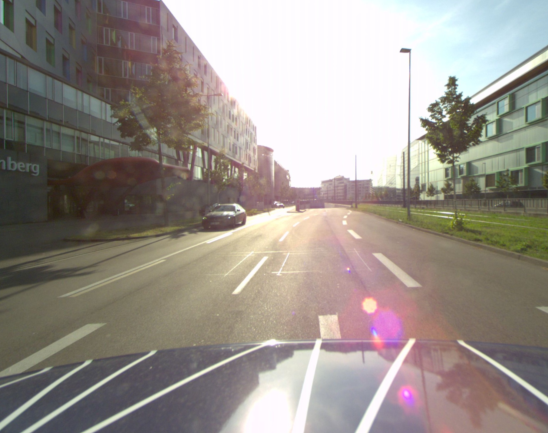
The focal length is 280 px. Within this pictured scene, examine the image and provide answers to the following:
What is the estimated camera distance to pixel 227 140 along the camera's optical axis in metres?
64.5

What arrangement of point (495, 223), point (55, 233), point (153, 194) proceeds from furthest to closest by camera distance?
point (153, 194)
point (55, 233)
point (495, 223)

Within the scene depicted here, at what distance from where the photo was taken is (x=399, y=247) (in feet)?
28.5

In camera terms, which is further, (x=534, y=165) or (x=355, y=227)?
(x=534, y=165)

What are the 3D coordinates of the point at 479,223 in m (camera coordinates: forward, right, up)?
(14.59, 12.26, -0.45)

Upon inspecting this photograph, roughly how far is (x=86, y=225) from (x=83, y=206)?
762cm

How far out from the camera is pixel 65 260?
32.1ft

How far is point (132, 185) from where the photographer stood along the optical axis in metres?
32.4

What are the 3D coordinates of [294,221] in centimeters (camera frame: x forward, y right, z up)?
(2109, 181, -36)

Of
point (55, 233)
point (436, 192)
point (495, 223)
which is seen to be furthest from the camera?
point (436, 192)

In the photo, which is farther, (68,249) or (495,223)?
(495,223)

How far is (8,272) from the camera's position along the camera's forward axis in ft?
27.7

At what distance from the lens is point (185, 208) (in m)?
45.3

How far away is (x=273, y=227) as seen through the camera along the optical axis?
57.3 ft

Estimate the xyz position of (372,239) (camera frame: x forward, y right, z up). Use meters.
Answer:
(10.42, 3.97, -0.93)

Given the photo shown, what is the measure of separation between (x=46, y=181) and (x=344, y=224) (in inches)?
874

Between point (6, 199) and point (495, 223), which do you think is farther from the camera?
point (6, 199)

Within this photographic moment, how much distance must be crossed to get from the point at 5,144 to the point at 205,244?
1931 cm

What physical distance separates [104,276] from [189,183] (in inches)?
1590

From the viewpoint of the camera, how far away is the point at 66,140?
26.5 m

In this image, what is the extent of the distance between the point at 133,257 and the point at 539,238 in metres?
14.3

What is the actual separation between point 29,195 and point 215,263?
2099cm

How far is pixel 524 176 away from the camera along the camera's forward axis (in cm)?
4131
